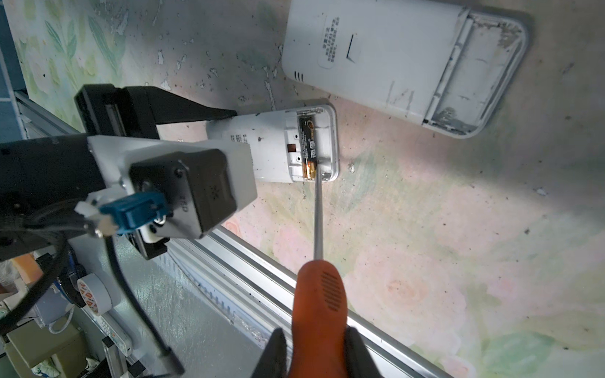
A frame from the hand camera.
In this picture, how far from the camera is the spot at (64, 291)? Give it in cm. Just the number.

59.6

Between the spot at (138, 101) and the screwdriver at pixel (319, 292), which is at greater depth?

spot at (138, 101)

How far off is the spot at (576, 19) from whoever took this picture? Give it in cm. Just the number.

11.2

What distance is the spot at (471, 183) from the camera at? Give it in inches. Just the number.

5.9

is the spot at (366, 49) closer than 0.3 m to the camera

yes

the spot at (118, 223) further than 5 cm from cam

yes

